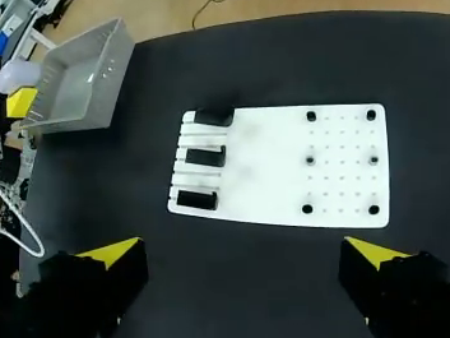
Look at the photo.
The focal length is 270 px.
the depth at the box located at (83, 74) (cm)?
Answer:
58.6 centimetres.
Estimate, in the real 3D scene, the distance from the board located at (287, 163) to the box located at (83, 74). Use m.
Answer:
0.582 metres.
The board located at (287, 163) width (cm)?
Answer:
15.9 centimetres.
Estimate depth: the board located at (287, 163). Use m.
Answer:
0.341 metres.
